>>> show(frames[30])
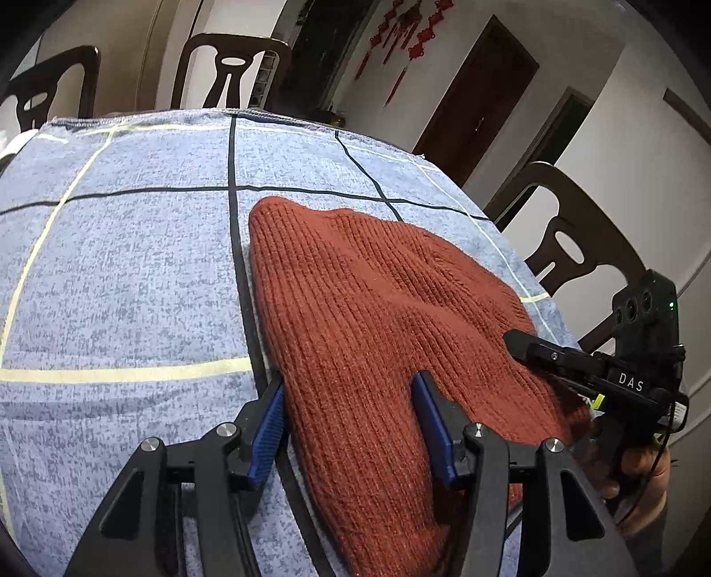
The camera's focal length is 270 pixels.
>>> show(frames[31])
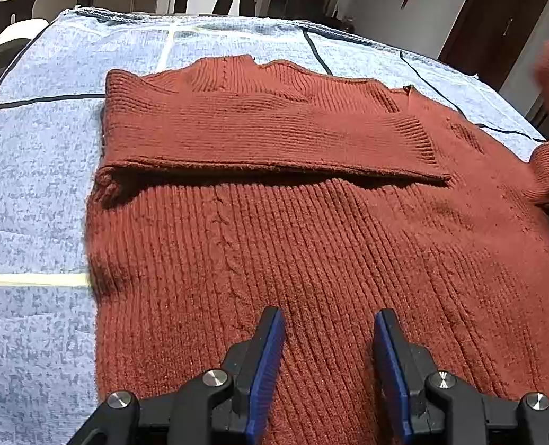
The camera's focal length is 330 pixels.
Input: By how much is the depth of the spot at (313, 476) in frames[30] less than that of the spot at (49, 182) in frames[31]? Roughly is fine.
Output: 6 cm
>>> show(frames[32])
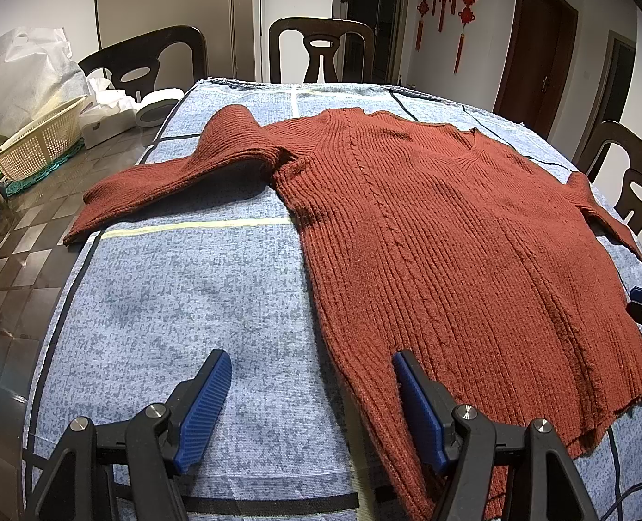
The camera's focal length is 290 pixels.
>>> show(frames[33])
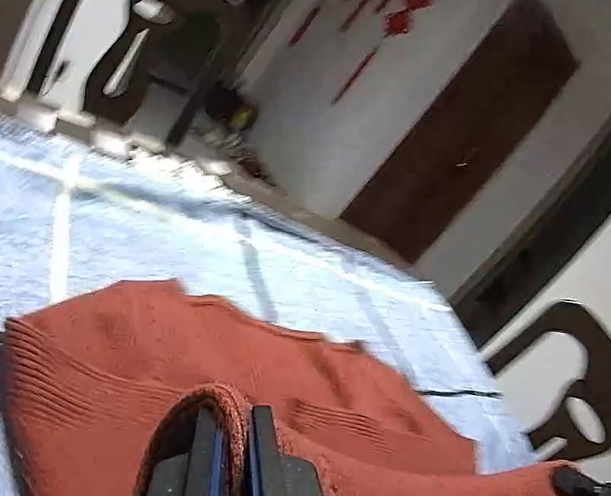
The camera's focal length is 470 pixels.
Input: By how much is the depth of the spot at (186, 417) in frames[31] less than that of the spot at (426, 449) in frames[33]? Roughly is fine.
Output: 29 cm
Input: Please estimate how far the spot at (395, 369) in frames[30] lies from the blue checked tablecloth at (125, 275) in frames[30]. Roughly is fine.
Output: About 15 cm
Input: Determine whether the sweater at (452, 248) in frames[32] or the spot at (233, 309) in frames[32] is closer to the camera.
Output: The spot at (233, 309) in frames[32]
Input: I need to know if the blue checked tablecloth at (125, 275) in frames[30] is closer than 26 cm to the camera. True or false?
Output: True
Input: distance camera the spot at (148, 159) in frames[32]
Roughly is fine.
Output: About 23 cm
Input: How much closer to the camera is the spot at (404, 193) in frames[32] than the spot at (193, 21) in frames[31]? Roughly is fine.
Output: 13 cm
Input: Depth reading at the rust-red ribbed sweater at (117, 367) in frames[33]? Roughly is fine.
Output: About 22 cm
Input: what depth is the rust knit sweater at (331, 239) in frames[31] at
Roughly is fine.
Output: About 15 cm
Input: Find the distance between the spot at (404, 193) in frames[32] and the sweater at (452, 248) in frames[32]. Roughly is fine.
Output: About 6 cm
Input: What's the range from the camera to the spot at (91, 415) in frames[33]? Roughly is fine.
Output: About 19 cm
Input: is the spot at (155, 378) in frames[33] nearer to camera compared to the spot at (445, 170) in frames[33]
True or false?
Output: True
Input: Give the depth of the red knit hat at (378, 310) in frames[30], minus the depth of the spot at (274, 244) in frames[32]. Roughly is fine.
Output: -3 cm
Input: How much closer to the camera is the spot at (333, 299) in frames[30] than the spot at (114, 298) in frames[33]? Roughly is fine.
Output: 13 cm
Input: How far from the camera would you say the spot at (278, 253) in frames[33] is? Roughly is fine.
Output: About 44 cm
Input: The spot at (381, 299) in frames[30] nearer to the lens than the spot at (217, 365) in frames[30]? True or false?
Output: False
